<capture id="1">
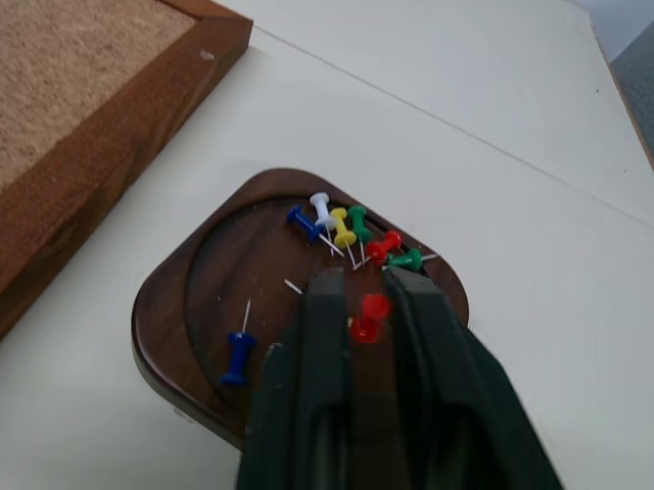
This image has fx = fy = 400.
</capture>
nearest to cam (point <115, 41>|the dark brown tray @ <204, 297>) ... The dark brown tray @ <204, 297>.
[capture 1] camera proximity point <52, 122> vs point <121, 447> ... Point <121, 447>.
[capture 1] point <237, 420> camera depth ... 0.10 m.
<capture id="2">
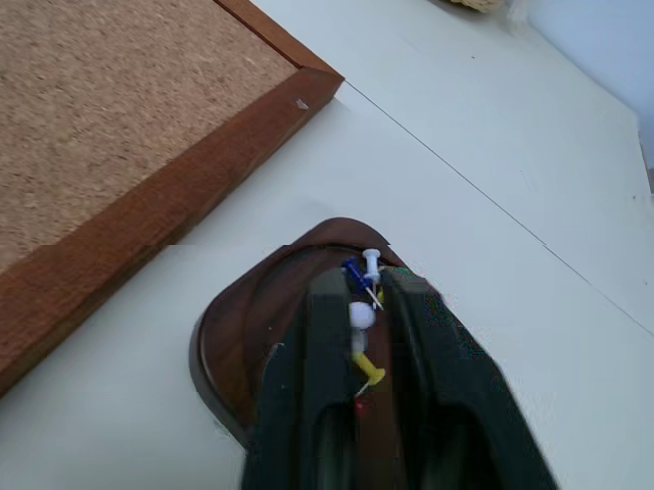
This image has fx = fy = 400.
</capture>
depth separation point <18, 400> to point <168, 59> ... 0.07 m.
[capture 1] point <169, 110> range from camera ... 0.14 m.
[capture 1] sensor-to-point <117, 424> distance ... 0.10 m.
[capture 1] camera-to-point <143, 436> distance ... 0.10 m.
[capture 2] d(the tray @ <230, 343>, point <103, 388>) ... 0.03 m.
